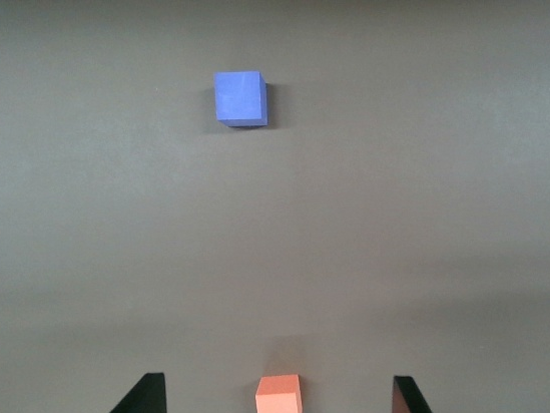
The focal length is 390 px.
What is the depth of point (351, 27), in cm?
54.4
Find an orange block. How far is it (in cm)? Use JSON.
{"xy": [280, 411], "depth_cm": 57.5}
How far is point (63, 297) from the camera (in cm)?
61.5
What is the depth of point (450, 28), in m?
0.541
